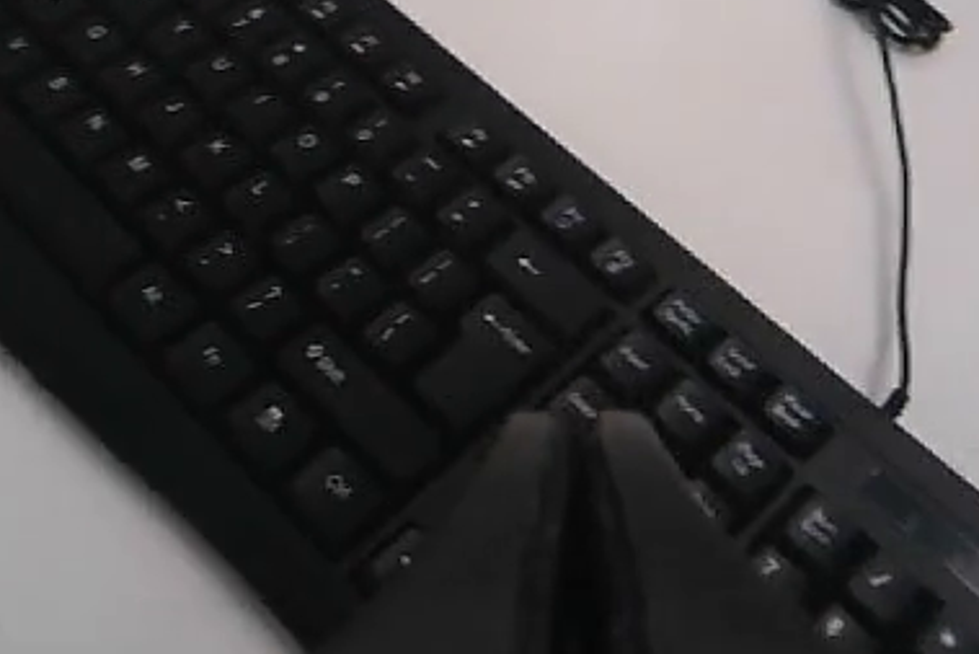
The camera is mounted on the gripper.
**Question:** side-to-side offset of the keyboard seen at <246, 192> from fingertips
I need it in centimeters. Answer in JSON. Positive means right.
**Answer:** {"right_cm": -8.1}

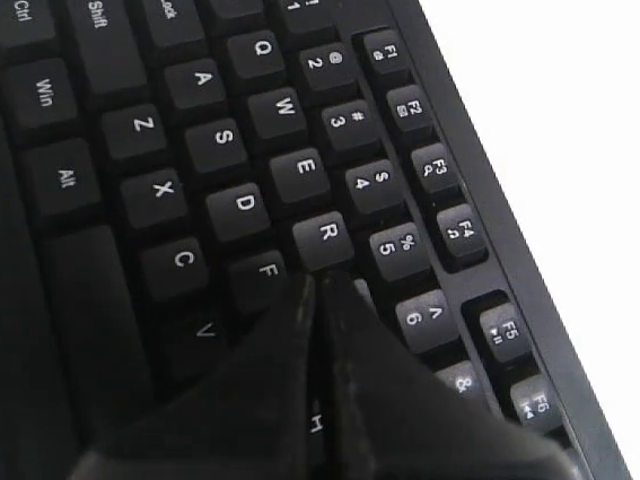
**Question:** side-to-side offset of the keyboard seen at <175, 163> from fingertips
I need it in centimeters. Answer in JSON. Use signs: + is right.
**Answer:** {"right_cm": -3.7}

